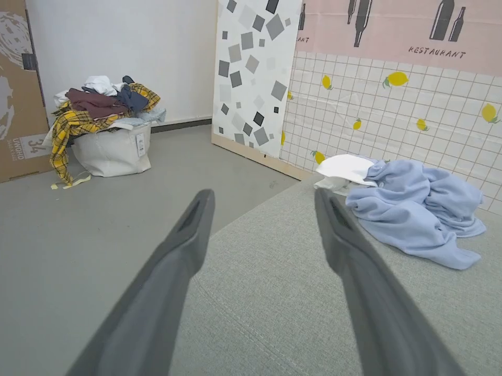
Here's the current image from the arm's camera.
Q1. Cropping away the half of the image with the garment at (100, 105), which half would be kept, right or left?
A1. right

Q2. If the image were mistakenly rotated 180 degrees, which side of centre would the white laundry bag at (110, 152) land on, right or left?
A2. right

